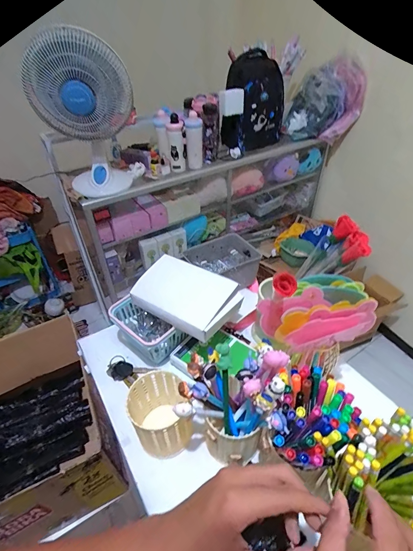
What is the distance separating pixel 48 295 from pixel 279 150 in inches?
68.24

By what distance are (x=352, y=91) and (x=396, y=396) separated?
62.21 inches

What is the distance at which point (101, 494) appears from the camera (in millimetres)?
660

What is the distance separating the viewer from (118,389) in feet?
1.75

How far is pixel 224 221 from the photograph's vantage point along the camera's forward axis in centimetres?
176.1

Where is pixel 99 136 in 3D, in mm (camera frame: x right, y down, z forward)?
(-404, -523, 1153)

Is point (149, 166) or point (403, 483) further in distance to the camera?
point (149, 166)

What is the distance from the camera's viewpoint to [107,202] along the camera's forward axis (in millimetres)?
1230

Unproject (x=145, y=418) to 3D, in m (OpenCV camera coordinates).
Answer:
(-0.097, 0.229, 0.484)

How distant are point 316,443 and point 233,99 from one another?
148.8 cm

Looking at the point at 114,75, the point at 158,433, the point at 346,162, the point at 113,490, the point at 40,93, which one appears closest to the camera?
the point at 158,433

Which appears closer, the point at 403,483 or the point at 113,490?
the point at 403,483

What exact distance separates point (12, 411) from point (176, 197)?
42.09 inches

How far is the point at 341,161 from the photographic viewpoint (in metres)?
1.85

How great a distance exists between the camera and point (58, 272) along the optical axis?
2.30 meters

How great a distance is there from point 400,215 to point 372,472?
1.95 metres

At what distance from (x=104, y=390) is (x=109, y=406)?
35 millimetres

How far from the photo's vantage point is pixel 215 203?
5.357 ft

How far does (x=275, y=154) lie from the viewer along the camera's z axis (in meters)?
1.64

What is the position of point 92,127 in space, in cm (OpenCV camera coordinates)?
(-40.6, -52.7, 109.0)

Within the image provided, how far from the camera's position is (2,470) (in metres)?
0.72

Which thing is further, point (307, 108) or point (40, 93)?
point (307, 108)

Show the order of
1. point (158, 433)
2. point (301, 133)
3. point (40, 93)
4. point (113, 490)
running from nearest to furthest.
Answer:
1. point (158, 433)
2. point (113, 490)
3. point (40, 93)
4. point (301, 133)
